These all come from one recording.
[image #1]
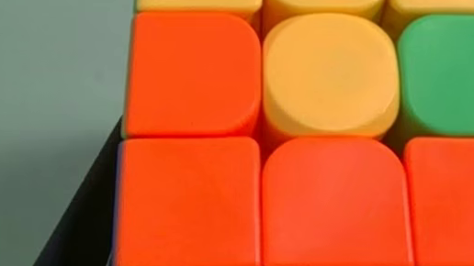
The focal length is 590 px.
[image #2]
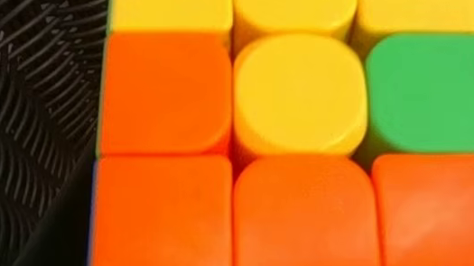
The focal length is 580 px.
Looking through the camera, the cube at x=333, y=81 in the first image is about 8 cm away.
